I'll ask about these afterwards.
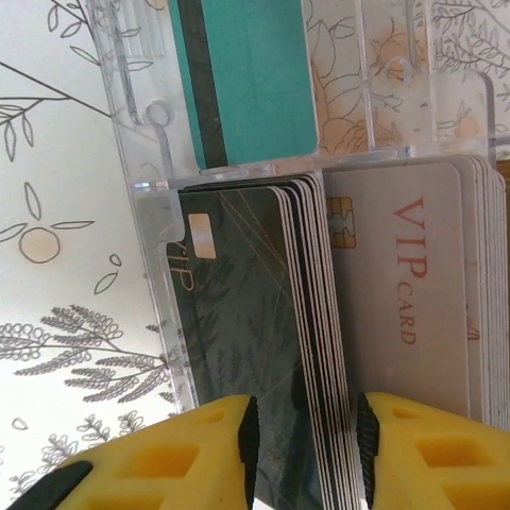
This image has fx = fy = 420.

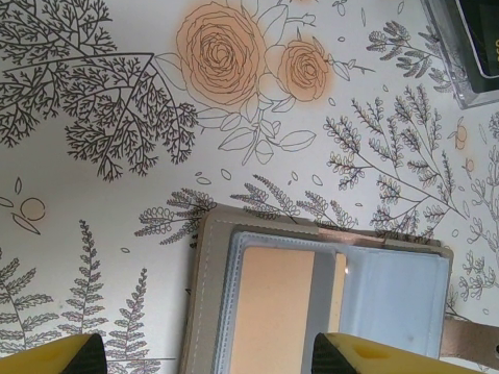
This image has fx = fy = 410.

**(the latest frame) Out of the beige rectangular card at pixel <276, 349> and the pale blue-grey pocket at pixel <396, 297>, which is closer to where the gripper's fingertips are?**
The beige rectangular card

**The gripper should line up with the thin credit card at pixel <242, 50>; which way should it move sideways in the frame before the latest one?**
Left

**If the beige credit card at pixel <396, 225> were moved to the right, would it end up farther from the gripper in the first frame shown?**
Yes

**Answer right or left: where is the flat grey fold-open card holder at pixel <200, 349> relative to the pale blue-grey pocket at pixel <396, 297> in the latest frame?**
Left

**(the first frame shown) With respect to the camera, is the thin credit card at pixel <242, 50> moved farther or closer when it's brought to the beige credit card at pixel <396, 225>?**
Closer

